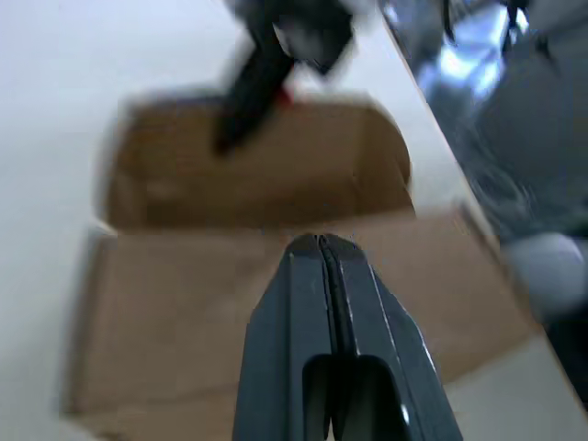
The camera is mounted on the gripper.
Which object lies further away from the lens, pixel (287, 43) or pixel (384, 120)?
Pixel (384, 120).
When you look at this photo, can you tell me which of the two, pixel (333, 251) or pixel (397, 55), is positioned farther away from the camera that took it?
Pixel (397, 55).
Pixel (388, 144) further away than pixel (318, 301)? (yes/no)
Yes.
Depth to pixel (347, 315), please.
6.2 centimeters.
